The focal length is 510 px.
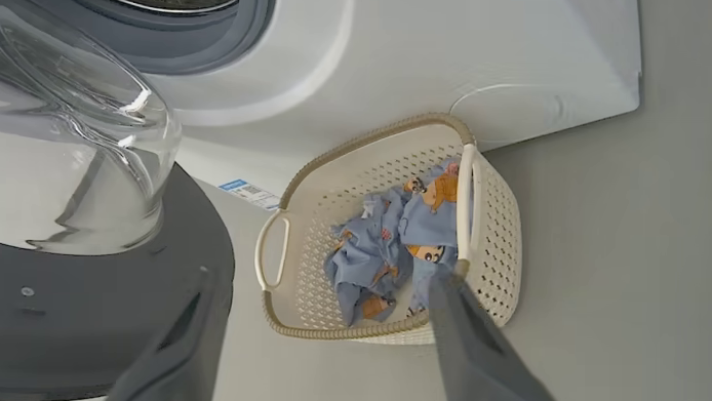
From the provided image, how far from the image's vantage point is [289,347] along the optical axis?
2.418 ft

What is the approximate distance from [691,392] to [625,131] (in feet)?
0.808

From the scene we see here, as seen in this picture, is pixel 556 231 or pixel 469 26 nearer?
pixel 469 26

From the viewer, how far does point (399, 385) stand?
58.5cm

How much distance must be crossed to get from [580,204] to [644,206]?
0.058 metres

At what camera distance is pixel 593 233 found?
50.8 centimetres

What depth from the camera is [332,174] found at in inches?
25.57

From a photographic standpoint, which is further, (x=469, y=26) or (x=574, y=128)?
(x=574, y=128)

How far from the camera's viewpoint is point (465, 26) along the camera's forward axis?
0.420 m

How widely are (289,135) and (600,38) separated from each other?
0.346 m

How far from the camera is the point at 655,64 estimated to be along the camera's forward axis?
0.536 meters

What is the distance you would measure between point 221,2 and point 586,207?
43.5 centimetres

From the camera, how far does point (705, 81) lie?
49.4 centimetres

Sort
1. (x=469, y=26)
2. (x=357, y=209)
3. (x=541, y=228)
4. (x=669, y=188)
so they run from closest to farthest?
(x=469, y=26) → (x=669, y=188) → (x=541, y=228) → (x=357, y=209)

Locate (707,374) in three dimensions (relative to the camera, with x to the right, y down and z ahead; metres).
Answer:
(0.266, 0.132, 0.404)

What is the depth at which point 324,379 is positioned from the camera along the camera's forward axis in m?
0.664

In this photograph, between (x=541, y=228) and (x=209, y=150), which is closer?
(x=541, y=228)

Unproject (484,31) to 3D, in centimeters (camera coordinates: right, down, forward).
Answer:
(10.3, -13.6, 42.1)

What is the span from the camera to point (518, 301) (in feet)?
1.740

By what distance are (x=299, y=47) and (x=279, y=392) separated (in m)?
0.475

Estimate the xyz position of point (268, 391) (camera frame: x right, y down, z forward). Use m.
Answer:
(-0.126, 0.275, 0.730)

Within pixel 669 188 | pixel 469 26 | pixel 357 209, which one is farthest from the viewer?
pixel 357 209

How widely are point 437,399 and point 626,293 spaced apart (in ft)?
0.693
